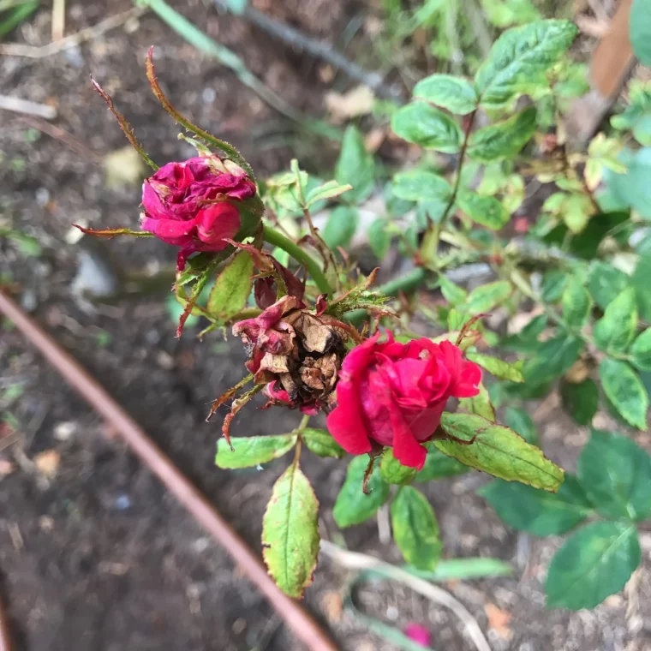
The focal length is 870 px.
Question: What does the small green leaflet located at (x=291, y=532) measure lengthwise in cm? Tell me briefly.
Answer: That's around 4.1 cm.

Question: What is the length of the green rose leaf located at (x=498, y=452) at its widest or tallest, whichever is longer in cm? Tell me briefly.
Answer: About 3.8 cm.

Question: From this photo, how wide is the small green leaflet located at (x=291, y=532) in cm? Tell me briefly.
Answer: Something like 1.7 cm.

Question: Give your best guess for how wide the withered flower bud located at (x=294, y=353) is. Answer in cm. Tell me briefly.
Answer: Something like 3.0 cm.

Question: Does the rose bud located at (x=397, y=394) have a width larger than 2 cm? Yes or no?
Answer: Yes

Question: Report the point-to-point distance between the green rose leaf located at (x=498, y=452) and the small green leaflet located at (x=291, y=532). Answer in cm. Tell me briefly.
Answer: It's about 7.0 cm.

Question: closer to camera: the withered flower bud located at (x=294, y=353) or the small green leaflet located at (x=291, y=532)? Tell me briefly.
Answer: The withered flower bud, by the look of it.

